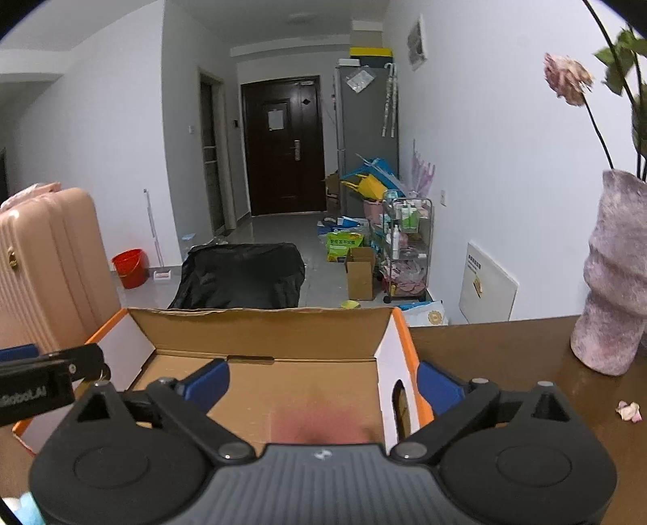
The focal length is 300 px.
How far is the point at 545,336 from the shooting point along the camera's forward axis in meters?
0.333

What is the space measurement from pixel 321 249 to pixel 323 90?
2.547 m

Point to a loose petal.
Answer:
(629, 411)

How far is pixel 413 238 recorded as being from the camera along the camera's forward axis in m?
1.744

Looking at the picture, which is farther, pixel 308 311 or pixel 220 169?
pixel 220 169

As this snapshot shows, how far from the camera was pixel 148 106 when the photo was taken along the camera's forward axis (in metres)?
1.845

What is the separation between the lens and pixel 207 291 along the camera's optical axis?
3.587 ft

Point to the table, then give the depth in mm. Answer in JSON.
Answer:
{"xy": [506, 347], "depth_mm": 323}

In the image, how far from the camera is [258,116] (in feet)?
12.475

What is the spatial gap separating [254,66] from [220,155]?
63.12 inches

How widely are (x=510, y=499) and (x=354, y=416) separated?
0.776 feet

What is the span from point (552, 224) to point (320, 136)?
3983 mm

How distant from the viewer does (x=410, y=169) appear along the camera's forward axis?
6.880 feet

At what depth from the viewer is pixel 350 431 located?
24.4cm

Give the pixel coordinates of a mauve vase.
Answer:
(615, 275)

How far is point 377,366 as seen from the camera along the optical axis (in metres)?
0.316

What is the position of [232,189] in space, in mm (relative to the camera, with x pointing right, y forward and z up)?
(-1190, 3608, 1318)

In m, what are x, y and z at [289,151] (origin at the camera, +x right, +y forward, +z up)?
(-0.517, 4.069, 2.057)

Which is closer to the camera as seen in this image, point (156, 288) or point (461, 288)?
point (461, 288)

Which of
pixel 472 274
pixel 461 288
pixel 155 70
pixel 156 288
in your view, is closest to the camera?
pixel 472 274
